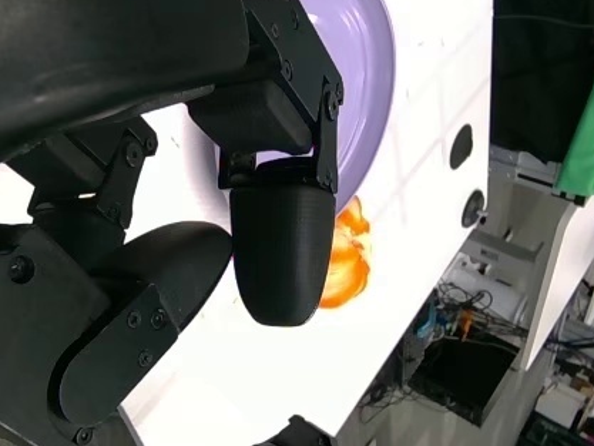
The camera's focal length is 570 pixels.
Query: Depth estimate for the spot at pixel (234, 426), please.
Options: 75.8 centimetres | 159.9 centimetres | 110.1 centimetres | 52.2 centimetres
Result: 52.2 centimetres
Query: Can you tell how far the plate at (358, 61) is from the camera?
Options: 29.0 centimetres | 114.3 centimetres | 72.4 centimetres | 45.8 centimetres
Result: 45.8 centimetres
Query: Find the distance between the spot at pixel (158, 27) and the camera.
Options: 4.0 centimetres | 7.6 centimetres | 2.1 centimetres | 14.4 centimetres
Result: 7.6 centimetres
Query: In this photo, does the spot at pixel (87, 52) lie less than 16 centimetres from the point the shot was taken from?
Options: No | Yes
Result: Yes
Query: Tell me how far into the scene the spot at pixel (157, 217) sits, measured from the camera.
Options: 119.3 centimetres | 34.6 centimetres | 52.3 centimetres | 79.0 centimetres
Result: 34.6 centimetres
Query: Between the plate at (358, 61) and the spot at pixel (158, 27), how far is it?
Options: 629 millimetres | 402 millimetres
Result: 402 millimetres
